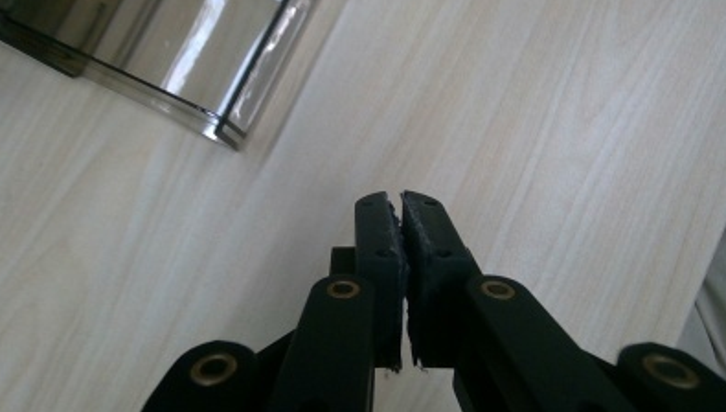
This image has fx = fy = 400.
[INFO] farther item, the surface at x=559, y=59 vs the surface at x=434, y=308: the surface at x=559, y=59
[INFO] the surface at x=655, y=35 camera depth: 17 centimeters
[INFO] dist the surface at x=631, y=85 to the surface at x=622, y=146: 3 centimeters
[INFO] measured depth of the surface at x=622, y=146: 17 centimeters
[INFO] camera range to the surface at x=699, y=333: 17 centimeters
[INFO] true distance the surface at x=317, y=37 to the surface at x=559, y=59: 11 centimeters
